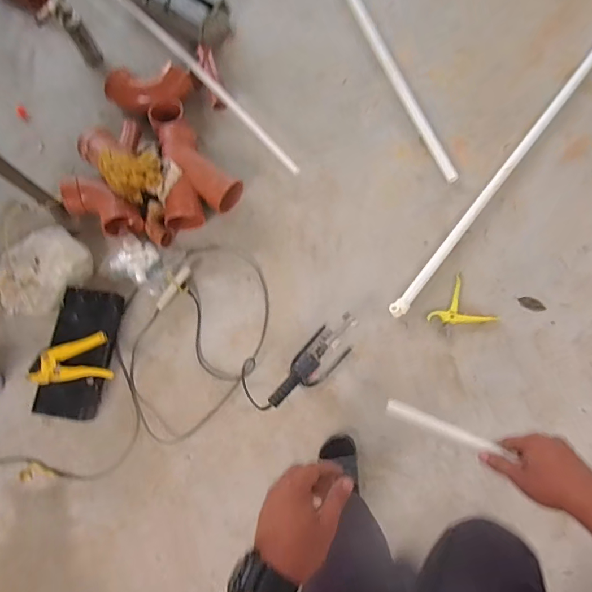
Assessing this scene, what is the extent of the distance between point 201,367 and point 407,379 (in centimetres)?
59.2

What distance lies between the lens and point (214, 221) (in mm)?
1329

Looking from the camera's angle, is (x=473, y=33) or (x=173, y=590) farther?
(x=473, y=33)

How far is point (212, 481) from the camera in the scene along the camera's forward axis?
1.200m

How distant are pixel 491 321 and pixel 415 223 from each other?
37.5 cm

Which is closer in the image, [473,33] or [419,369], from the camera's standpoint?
[419,369]

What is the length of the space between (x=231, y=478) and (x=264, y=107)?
1170 mm

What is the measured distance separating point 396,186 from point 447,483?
0.900 meters

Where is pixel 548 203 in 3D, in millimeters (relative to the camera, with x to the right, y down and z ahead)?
(783, -286, 1347)

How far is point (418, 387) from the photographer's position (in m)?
1.241

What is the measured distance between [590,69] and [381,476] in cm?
156.3

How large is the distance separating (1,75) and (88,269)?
779 millimetres

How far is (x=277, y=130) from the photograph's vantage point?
1.434 m

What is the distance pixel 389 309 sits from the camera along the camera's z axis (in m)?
1.268

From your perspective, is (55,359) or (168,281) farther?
(168,281)

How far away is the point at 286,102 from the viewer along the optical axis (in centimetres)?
147.8

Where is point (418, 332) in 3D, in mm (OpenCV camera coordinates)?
(357, 106, 1265)

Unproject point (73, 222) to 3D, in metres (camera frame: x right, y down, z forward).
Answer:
(-0.733, -0.241, 1.431)

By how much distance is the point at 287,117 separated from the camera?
1.455m

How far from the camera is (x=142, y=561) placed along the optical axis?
1.159m

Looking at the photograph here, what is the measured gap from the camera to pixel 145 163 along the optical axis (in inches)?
50.06
